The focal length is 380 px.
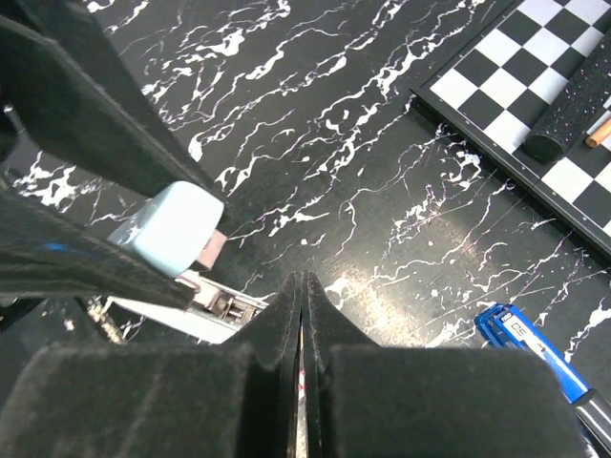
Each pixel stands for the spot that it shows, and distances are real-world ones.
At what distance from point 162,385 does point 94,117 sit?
10.1cm

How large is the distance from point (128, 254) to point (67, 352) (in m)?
0.077

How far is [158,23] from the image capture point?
45.3cm

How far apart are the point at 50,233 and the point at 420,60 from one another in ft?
1.423

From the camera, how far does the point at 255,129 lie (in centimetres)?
41.2

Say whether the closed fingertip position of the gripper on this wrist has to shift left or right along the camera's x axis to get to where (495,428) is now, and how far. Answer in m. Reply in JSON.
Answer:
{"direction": "right", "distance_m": 0.016}

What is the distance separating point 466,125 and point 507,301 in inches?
7.05

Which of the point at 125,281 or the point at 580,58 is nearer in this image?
the point at 125,281

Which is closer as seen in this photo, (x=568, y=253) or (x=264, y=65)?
(x=568, y=253)

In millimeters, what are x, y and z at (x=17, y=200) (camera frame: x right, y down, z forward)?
(-64, -7, 82)

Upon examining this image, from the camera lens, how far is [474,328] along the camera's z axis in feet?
1.155

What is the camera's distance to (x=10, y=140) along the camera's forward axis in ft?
0.415

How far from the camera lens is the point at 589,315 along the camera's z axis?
1.148 feet

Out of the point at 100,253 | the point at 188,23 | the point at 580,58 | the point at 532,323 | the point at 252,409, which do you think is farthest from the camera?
the point at 188,23

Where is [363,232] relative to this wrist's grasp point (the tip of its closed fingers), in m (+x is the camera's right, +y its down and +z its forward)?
(0.059, -0.020, 0.230)

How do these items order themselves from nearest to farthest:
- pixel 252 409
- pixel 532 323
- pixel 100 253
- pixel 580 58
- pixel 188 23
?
1. pixel 252 409
2. pixel 100 253
3. pixel 532 323
4. pixel 580 58
5. pixel 188 23

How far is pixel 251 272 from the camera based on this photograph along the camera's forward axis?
37.5cm

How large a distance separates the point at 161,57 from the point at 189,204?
40.6 centimetres

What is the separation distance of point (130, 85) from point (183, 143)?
32.3 cm

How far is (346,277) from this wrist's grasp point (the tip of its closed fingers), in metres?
0.225

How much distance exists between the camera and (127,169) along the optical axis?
0.417 ft

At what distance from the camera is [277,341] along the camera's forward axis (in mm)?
81

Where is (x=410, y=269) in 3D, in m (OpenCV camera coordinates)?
(0.102, 0.036, 0.368)

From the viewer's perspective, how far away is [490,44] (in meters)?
0.402

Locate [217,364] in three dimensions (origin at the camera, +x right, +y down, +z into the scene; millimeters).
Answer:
(-8, 11, 32)

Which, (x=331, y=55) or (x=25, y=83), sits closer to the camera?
(x=25, y=83)

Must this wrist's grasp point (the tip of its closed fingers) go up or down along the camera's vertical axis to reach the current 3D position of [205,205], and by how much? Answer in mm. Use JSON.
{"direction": "up", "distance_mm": 28}
